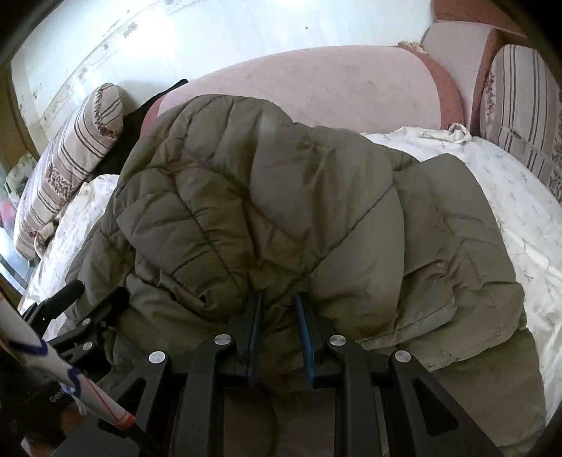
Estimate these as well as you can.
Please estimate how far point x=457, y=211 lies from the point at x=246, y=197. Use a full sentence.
Measured in 3D, the distance from point x=457, y=211 to the point at x=246, y=197 is 16.2 centimetres.
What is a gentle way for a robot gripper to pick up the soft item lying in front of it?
Pinch a fold and lift slowly
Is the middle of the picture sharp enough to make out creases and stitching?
Yes, the creases and seams in the middle are clearly visible.
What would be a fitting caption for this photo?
A robot gripper reaches toward a crumpled olive-brown garment on a cushioned seat.
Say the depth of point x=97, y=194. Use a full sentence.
The depth of point x=97, y=194 is 45.5 centimetres.
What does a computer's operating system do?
It manages the hardware and lets other programs run.
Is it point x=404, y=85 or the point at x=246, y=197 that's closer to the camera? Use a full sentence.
In this photo, of point x=404, y=85 and the point at x=246, y=197, the one closer to the camera is the point at x=246, y=197.
